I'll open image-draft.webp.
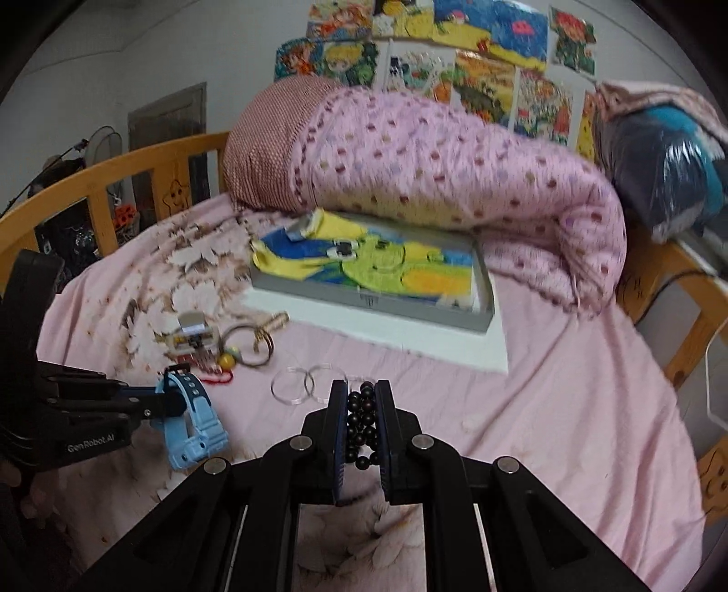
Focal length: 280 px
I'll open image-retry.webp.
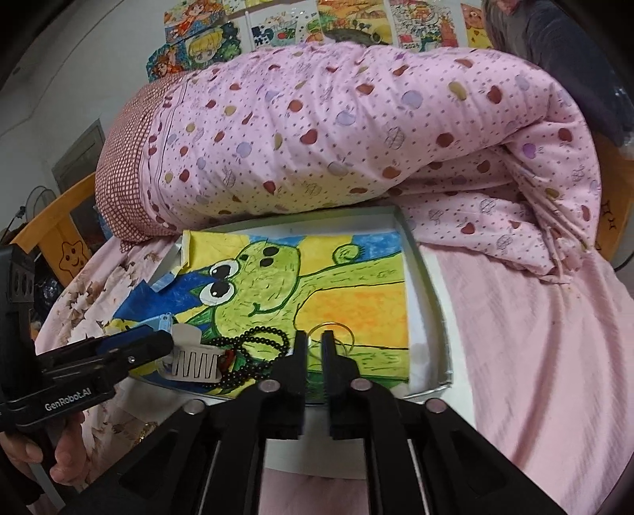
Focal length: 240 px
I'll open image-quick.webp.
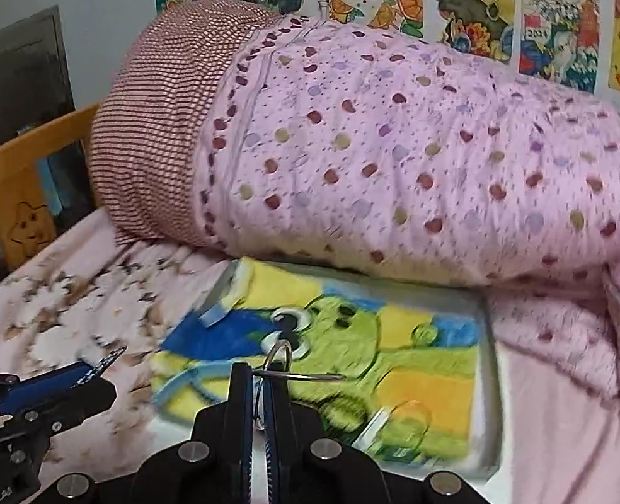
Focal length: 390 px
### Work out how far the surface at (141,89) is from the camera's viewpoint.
0.534m

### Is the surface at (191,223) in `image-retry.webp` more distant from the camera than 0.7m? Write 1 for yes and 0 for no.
0

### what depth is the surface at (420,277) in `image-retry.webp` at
0.231m

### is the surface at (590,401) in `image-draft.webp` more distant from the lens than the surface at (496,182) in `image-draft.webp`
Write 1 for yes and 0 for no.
0

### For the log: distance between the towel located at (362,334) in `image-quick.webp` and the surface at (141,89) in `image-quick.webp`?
0.491m

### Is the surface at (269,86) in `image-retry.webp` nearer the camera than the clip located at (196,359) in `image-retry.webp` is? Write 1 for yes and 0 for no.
0

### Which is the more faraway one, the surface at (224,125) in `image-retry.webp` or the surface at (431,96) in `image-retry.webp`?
the surface at (224,125) in `image-retry.webp`

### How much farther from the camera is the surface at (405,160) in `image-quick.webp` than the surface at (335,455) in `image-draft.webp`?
0.340m

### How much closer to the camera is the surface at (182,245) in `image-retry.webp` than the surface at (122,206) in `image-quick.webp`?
0.206m

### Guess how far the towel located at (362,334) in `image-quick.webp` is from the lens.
0.467m

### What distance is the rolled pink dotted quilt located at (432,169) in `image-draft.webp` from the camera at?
0.422m

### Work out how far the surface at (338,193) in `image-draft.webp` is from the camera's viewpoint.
0.512m

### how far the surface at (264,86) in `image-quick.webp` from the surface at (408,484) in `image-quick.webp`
0.511m

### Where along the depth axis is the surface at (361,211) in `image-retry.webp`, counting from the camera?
0.322m

